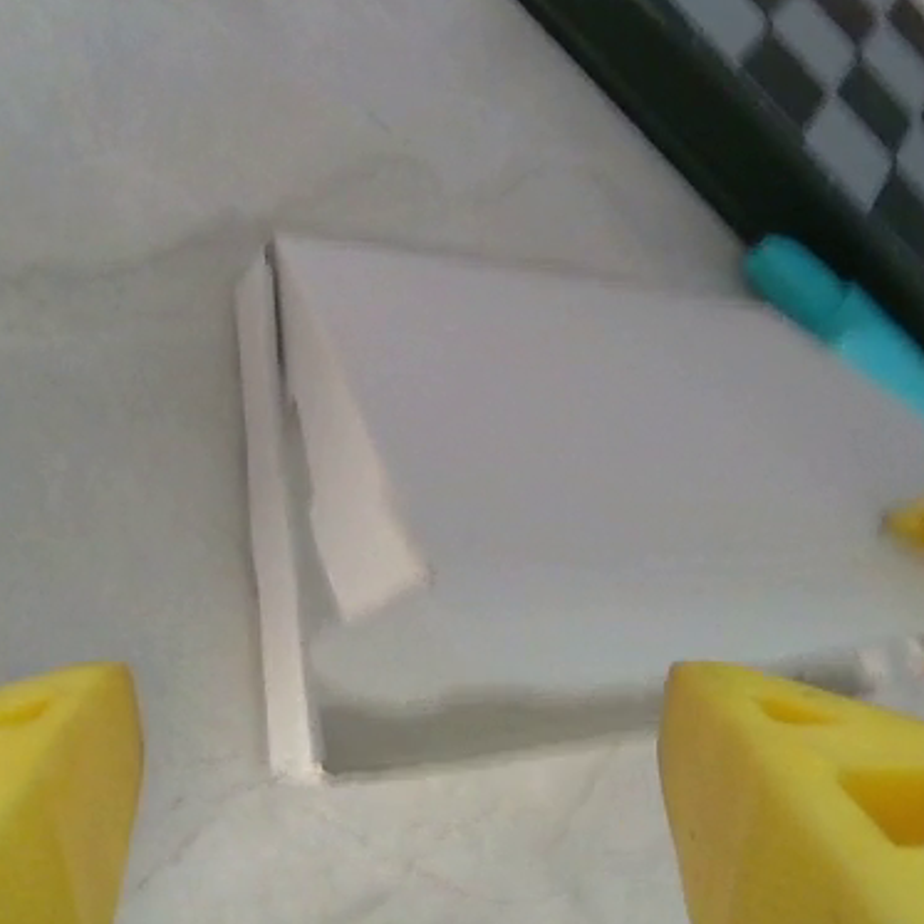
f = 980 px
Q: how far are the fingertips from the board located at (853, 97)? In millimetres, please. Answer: 403 millimetres
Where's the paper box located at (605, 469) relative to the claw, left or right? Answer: Right
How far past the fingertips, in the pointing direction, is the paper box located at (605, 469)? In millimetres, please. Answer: 115 millimetres
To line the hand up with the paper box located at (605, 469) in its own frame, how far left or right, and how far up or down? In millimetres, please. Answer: 47 millimetres to the right; 47 millimetres down
